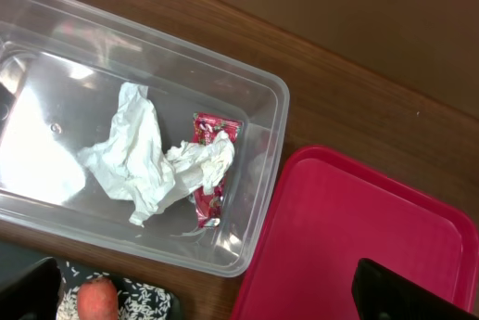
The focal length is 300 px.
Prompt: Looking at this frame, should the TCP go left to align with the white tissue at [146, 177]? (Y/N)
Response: Y

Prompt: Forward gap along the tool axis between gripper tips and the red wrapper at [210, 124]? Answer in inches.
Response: 10

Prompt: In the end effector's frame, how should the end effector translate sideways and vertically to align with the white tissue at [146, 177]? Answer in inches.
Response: left 2 / down 3

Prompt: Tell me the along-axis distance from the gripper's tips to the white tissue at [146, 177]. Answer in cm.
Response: 20

